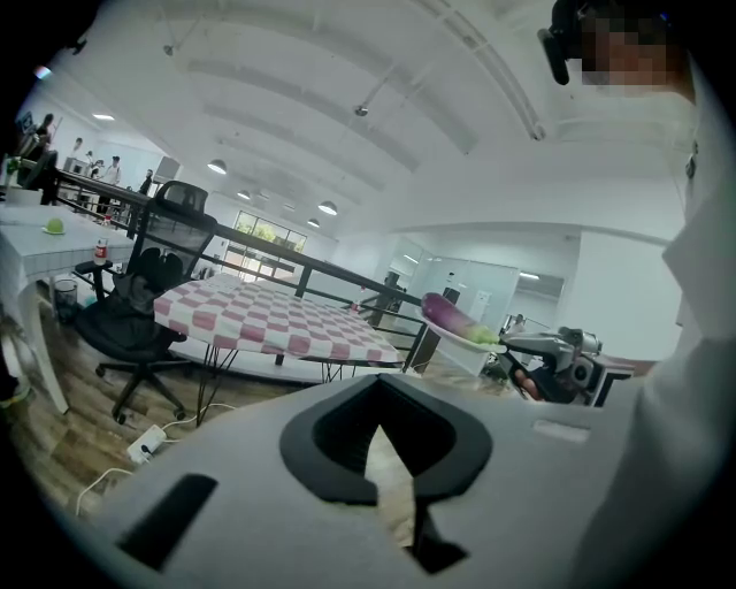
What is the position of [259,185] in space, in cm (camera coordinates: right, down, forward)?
(-430.3, -412.0, 530.1)

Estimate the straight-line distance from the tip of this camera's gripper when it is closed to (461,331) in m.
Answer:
0.138

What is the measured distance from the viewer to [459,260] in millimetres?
4582

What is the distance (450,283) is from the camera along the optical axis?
220.5 centimetres

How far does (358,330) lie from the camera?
105.4 centimetres

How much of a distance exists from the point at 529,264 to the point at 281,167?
732.8 centimetres

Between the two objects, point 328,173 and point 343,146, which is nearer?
point 343,146

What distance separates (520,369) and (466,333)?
4.02 inches

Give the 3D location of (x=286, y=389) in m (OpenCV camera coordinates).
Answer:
(-0.719, 0.802, 1.270)

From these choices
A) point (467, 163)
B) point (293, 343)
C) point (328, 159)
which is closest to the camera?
point (293, 343)

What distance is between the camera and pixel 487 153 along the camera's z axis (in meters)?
2.027

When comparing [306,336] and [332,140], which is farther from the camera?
[332,140]

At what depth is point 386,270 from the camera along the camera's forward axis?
4579 mm

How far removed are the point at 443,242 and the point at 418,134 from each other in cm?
312.9

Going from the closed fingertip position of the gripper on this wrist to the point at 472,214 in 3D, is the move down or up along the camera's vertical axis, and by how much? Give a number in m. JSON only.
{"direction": "up", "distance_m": 1.184}

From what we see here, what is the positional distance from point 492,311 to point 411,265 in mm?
2639

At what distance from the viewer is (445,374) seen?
293.9 cm

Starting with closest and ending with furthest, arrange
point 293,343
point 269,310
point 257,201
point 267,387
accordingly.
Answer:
point 293,343, point 269,310, point 267,387, point 257,201

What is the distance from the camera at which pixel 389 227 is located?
3928 mm

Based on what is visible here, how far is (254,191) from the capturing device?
530.3cm

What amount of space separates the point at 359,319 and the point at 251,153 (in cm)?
630.8

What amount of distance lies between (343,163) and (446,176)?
113.60 inches

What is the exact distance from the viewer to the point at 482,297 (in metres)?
3.759

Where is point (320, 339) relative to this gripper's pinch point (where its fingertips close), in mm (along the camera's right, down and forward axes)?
(-237, 148, 621)

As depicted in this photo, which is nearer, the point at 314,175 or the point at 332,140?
the point at 332,140

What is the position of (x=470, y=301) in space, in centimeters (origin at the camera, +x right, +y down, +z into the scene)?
(243.1, 19.6, 398.3)

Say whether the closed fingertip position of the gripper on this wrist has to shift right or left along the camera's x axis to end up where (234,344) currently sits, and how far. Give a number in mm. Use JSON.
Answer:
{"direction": "left", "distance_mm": 531}
